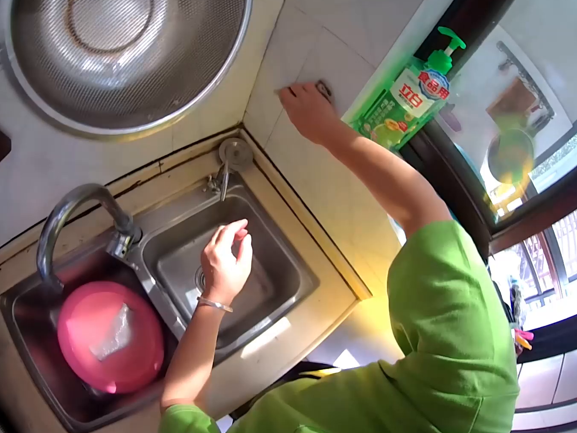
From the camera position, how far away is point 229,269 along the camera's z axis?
361 mm

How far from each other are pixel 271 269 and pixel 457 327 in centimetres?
61.8

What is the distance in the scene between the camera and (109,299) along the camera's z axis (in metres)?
0.533

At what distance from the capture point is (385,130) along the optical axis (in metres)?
0.416

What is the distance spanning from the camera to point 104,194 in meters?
0.330

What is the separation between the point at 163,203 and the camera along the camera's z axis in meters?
0.554

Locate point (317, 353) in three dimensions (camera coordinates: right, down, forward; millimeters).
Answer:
(146, 626, 1082)

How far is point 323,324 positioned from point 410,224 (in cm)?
34.7

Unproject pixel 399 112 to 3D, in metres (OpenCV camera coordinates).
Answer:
(0.184, -0.163, 0.376)

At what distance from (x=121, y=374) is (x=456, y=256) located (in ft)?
2.331

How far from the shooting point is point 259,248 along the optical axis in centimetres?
73.9

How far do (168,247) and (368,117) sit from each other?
2.129 feet

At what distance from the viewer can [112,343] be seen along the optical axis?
1.634 ft

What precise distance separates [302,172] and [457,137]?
1032mm

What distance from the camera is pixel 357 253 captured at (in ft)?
1.886

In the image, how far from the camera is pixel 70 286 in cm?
46.8

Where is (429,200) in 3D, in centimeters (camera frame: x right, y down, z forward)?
(17.0, -1.5, 28.5)

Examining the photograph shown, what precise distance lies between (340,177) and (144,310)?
1.874 ft
